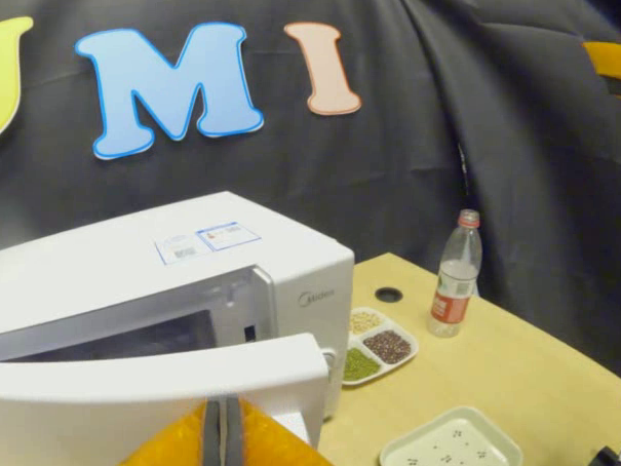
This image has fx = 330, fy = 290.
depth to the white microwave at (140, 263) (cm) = 25.5
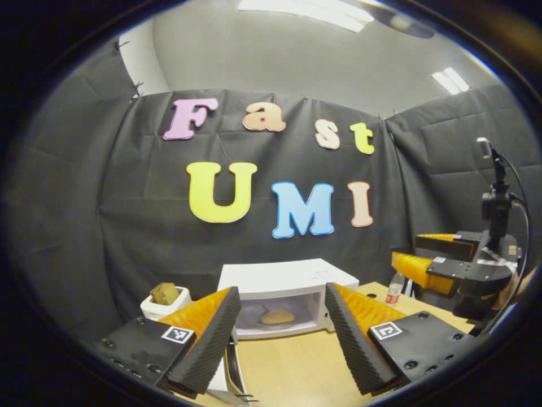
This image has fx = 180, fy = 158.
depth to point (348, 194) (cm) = 102.1
